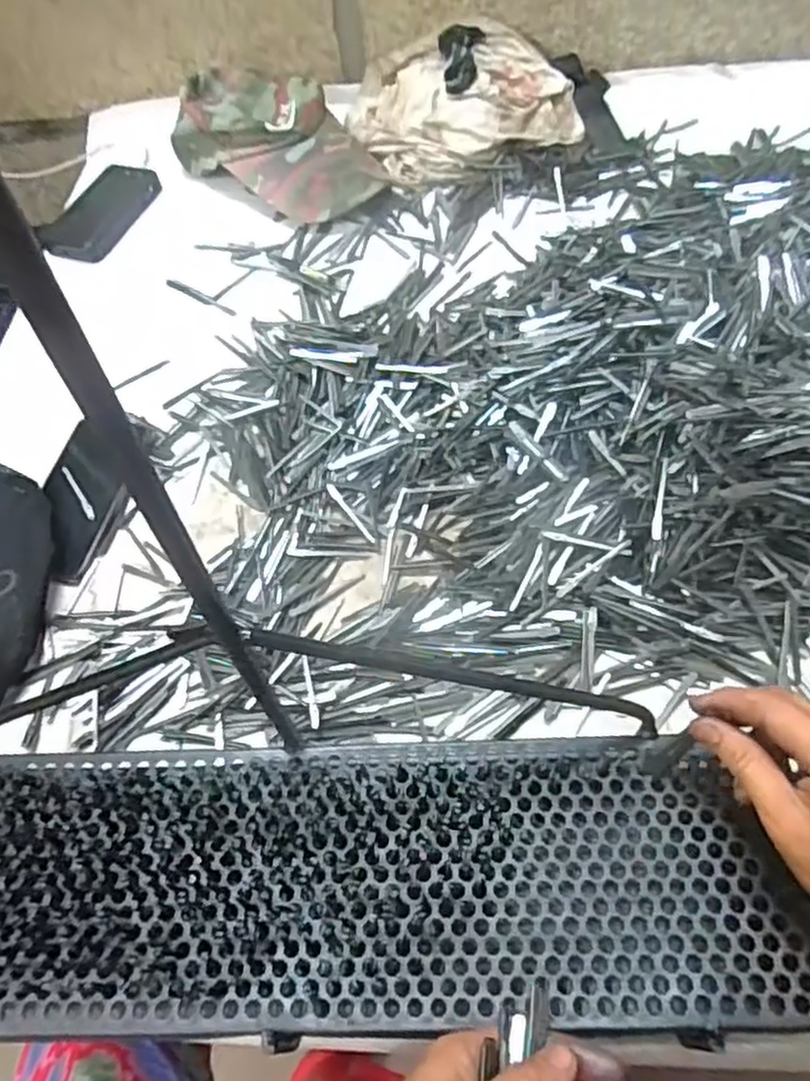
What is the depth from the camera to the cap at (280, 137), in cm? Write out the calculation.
Edge pixels: (181, 90), (389, 183)
Physical span across the line of sight ≈ 27.8 cm
Span in the image = √((389 − 181)² + (183 − 90)²) = 228 px
Focal length ≈ 700 px
Distance from the camera = focal length × physical span / span in the image = 700 × 27.8 / 228 = 85.4 cm
